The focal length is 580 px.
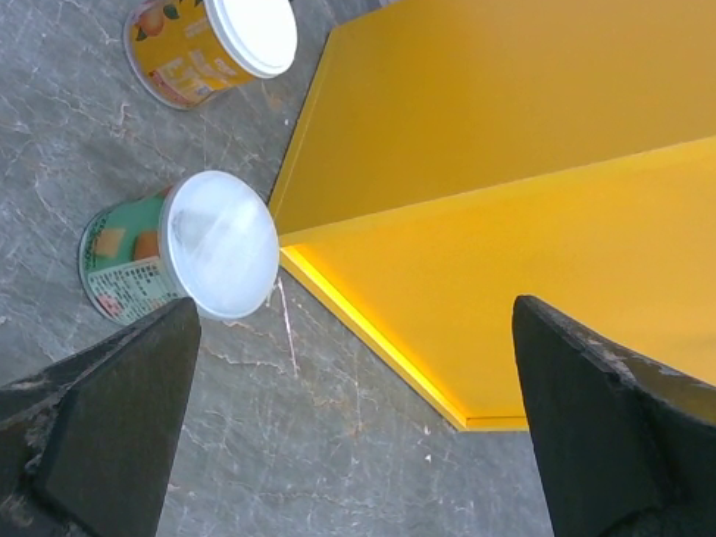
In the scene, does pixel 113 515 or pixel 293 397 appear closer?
pixel 113 515

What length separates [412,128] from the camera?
0.361 m

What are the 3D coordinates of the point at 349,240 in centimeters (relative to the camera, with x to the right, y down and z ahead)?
(-0.6, -1.8, 37.2)

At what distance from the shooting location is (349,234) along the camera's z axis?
0.367 m

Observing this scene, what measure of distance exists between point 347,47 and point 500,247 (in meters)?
0.232

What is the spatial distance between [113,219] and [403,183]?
16.0cm

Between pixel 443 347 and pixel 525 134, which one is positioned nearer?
pixel 525 134

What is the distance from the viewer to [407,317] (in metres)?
0.444

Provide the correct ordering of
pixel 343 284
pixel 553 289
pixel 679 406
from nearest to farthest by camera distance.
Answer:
pixel 679 406
pixel 553 289
pixel 343 284

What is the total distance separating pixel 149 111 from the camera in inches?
12.59

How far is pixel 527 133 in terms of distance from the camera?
306 millimetres

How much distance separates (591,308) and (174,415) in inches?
12.63

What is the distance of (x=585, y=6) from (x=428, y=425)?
384 millimetres

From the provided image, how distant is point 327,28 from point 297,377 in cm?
30.9

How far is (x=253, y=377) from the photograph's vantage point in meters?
0.362

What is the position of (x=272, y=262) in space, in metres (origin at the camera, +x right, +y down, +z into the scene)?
(-0.042, -0.003, 0.282)

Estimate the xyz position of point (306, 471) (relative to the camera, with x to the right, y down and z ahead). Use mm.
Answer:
(-35, 136, 393)

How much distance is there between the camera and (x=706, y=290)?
344mm

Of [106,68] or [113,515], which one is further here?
[106,68]

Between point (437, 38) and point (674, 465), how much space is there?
385 mm

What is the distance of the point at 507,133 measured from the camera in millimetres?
314

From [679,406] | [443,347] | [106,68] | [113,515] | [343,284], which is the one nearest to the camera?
[679,406]

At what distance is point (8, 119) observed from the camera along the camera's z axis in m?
0.251
